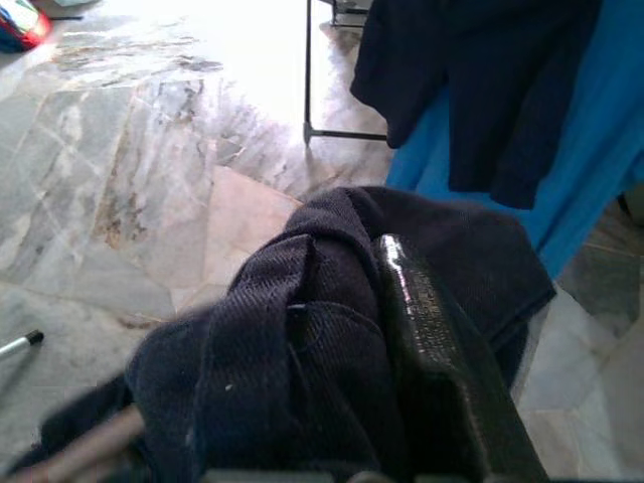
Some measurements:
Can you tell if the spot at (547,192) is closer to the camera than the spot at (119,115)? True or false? True
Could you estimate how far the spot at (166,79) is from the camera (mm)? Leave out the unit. 1407
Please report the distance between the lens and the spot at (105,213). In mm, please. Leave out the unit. 1065
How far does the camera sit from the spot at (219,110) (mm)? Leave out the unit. 1310
